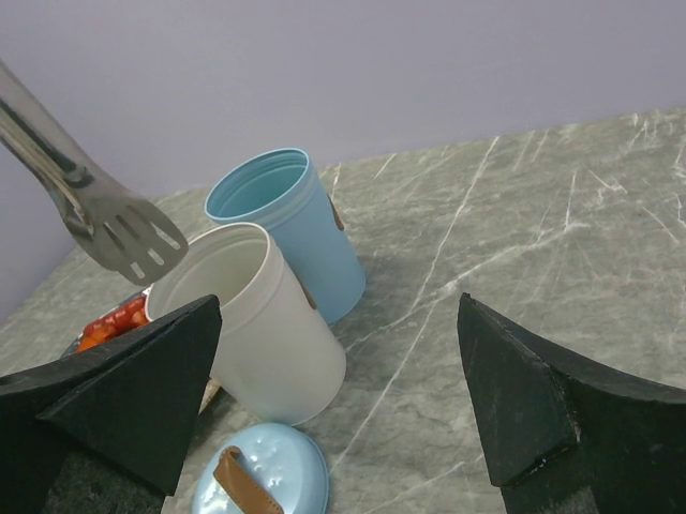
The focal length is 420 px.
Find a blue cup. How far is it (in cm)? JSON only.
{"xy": [253, 187], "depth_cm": 43.7}
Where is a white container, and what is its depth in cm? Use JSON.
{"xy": [280, 359], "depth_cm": 32.4}
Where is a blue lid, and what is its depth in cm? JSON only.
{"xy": [282, 459], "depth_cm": 32.2}
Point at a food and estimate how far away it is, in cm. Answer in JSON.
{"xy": [127, 318], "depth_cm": 52.8}
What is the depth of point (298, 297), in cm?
33.3
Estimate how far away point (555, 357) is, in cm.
9.0
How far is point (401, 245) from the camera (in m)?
0.49
